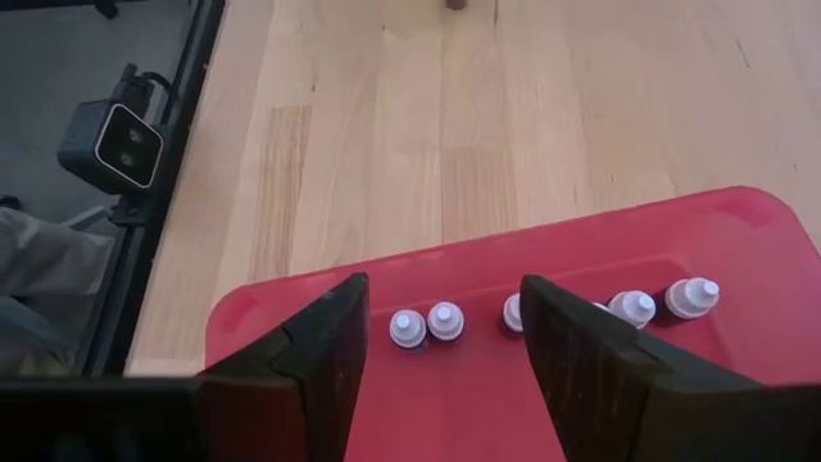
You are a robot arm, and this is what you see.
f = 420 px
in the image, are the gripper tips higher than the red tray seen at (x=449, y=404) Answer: Yes.
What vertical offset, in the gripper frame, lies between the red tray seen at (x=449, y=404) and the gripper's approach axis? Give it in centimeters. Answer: The up/down offset of the red tray from the tool axis, in the end effector's frame, is 10.7 centimeters down.
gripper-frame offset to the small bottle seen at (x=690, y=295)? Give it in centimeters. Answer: In the end effector's own frame, reaching the small bottle seen at (x=690, y=295) takes a move of 11.7 centimeters right, 3.8 centimeters down and 6.9 centimeters forward.
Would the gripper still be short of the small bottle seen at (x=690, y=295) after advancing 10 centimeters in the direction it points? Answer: No.
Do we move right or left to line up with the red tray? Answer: From the hand's current position, the red tray is to the right.
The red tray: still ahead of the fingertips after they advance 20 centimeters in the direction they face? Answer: No.
